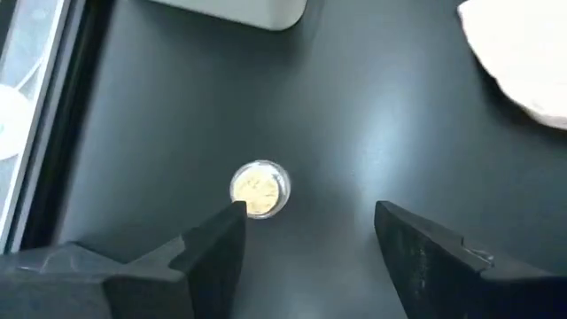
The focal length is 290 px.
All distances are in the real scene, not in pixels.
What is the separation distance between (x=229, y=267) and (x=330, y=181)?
0.170m

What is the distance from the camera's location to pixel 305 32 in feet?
0.809

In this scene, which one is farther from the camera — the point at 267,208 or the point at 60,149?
the point at 60,149

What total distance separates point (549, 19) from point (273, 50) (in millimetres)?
215

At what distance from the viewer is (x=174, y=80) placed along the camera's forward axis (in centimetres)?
25.3

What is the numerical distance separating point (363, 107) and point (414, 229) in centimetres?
17.9

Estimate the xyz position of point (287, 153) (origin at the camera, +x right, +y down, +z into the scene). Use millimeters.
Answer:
(1, -7, 246)

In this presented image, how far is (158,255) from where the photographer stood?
0.065 meters

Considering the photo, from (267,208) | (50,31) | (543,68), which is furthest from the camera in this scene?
(50,31)

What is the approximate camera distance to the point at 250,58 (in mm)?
249

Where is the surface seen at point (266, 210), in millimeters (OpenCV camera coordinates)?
(-13, 31, 187)

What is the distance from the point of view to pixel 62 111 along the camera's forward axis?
24.6 cm

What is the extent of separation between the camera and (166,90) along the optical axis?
0.253 m

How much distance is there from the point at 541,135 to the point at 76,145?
40.0 cm

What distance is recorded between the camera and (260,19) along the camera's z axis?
0.235m

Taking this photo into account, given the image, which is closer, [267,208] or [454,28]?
[267,208]

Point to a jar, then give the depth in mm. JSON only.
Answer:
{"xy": [260, 188], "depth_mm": 186}

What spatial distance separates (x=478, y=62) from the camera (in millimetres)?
237
